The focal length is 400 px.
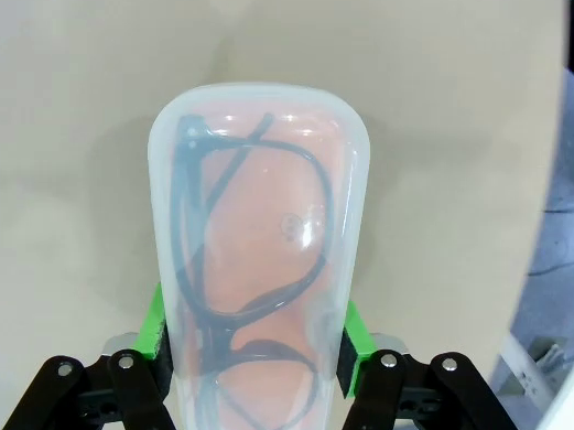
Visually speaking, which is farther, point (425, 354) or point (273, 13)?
point (425, 354)

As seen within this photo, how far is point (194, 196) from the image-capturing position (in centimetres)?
10.9

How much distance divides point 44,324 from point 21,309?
17 mm

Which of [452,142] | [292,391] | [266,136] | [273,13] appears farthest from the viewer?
[452,142]

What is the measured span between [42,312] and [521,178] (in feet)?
0.94

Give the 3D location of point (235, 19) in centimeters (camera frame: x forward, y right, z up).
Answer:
(14.8, -2.1, 8.0)

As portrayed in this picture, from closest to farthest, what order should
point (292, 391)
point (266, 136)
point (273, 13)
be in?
point (266, 136), point (292, 391), point (273, 13)

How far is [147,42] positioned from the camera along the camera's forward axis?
0.485 feet

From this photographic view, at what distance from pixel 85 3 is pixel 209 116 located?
9.5 centimetres

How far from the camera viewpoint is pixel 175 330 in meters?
0.12

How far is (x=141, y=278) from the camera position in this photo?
196 mm

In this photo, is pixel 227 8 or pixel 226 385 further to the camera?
pixel 227 8

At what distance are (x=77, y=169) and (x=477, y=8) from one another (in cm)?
20.2

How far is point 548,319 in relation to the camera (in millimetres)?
1537

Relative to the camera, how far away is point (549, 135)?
186mm

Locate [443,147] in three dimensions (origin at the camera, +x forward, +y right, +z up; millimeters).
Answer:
(183, 77, 33)

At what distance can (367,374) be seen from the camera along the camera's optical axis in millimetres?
98

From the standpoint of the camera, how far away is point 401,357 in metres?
0.10

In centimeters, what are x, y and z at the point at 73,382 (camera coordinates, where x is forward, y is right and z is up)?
(8.4, -5.4, -4.3)

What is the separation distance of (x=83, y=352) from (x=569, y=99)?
59.00 inches

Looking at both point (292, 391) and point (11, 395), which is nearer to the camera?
point (292, 391)

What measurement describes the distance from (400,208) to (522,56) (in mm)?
103

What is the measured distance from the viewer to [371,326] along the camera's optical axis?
0.23 meters
